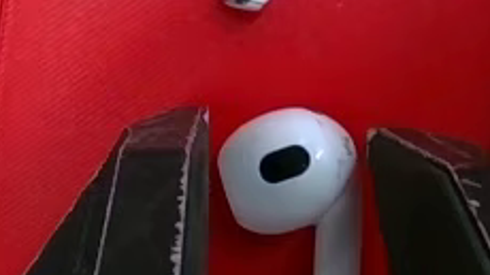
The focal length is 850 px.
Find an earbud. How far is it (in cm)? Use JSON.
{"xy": [288, 167], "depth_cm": 10.8}
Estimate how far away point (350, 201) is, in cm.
11.5
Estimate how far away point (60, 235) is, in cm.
7.1
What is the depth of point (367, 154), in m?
0.110
